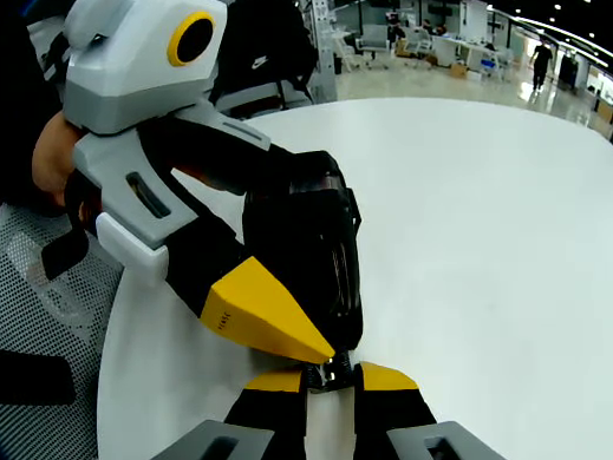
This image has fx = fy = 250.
**Distance of the small metal blade hook seen at (330, 368) from the lens? Reply in plain English.**
Maybe 10.9 centimeters.

**Between the spot at (330, 97) and the spot at (280, 361), which is nearer the lens? Reply in plain English.**
Closer: the spot at (280, 361)

**Length of the straight line joining the small metal blade hook seen at (330, 368) and the spot at (330, 97)? Reply in plain English.**
Roughly 102.0 centimeters.

**Can you estimate how far the spot at (376, 138) is from the spot at (351, 144)? Reply in plain English.**
Around 3.2 centimeters, point to point.

**camera to the spot at (437, 58) distance pls
Reply in plain English.**
315.7 centimeters.

